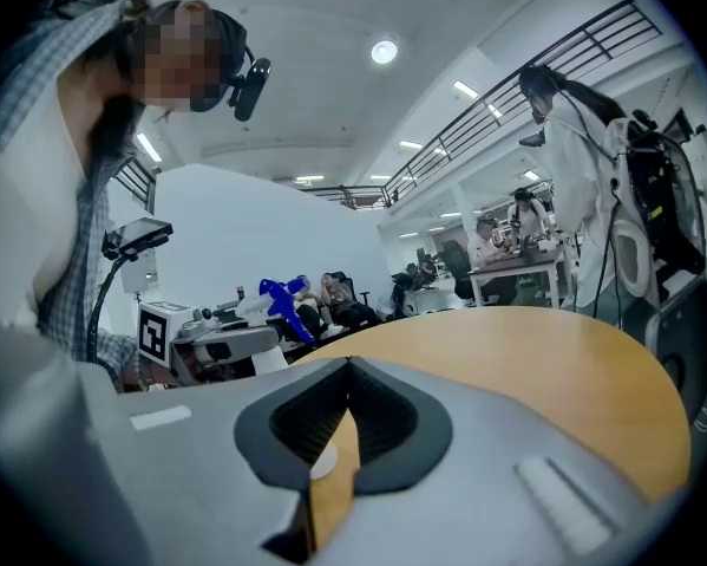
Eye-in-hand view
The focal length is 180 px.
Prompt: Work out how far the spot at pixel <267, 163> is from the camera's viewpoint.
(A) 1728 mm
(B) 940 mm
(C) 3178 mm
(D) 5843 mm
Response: C

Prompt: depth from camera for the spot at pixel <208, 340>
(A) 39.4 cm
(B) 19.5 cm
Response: B

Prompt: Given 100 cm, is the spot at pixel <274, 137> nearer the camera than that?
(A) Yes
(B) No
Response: B

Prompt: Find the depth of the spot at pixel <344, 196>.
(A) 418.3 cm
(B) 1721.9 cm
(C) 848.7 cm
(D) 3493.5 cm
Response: A

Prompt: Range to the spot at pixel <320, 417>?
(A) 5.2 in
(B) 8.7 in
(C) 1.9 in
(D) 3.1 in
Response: D

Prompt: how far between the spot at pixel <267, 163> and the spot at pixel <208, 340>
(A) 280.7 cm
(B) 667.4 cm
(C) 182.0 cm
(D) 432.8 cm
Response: D

